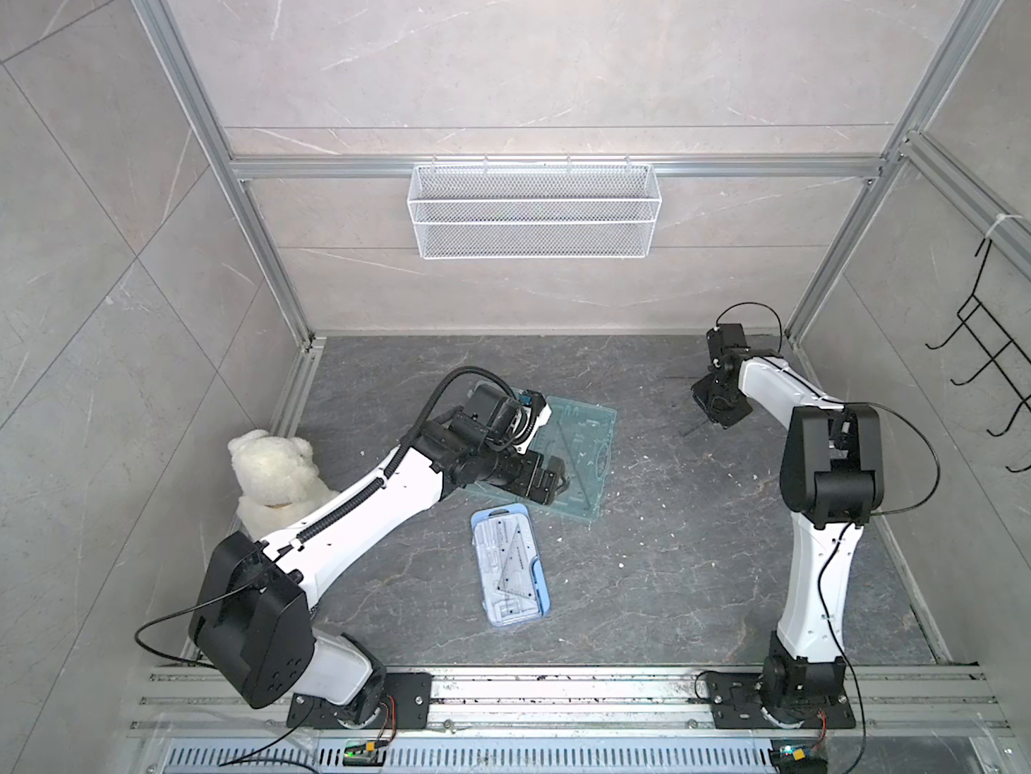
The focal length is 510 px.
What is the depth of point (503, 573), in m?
0.86
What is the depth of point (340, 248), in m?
1.09
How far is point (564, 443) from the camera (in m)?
1.03
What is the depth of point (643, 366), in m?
1.17
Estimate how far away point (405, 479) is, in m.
0.56
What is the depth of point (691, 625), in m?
0.82
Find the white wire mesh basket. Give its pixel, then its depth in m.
(594, 217), 0.900 m
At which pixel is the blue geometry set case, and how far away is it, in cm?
(514, 583), 84.9 cm
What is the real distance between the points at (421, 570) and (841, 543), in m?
0.63
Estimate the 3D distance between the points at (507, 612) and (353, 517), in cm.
42.4
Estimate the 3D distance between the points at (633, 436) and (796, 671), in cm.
49.2
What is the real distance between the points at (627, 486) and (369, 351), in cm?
66.0
